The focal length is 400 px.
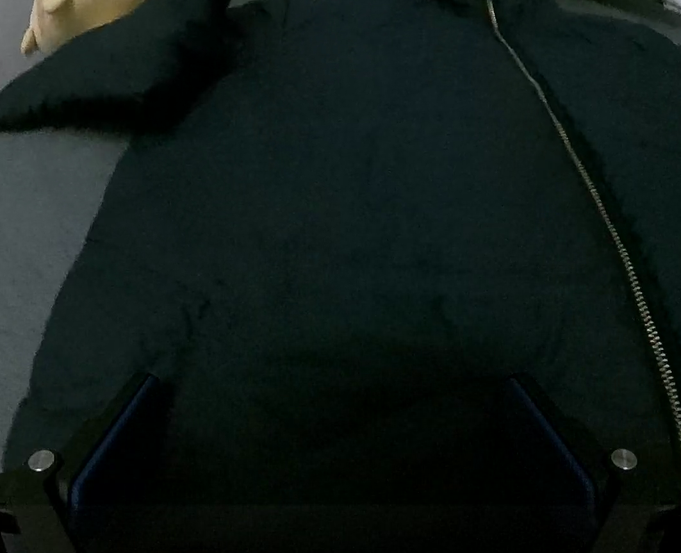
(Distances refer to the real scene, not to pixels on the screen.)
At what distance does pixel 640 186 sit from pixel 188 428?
22.2 cm

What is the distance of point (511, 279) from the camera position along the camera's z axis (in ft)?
0.417

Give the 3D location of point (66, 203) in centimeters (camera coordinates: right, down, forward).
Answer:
(-15.3, -4.0, 17.9)

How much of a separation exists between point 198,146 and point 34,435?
15.4cm

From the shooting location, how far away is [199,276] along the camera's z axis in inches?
5.30

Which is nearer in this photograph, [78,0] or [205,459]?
[205,459]

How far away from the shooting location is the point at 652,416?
0.092 metres

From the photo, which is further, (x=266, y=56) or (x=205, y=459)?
(x=266, y=56)

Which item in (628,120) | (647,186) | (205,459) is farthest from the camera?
(628,120)

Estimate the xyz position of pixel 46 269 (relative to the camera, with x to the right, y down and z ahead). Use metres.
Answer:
(-0.142, -0.002, 0.152)

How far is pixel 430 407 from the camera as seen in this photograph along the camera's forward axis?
0.106 meters

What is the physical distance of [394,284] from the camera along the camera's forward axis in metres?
0.128

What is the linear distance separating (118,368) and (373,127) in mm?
153

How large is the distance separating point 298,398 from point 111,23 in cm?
32.8

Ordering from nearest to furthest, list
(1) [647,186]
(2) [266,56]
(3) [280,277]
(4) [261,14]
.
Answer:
(3) [280,277] < (1) [647,186] < (2) [266,56] < (4) [261,14]

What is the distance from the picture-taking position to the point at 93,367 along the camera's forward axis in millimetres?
113

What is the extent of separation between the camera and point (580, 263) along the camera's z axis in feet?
0.429

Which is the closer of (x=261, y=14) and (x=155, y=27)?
(x=155, y=27)

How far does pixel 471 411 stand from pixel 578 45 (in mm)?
319

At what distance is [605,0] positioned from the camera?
0.441 m

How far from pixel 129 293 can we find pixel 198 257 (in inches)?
1.19

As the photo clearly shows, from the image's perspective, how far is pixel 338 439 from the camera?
0.337ft

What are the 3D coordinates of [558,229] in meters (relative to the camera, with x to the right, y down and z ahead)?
(0.089, -0.019, 0.142)
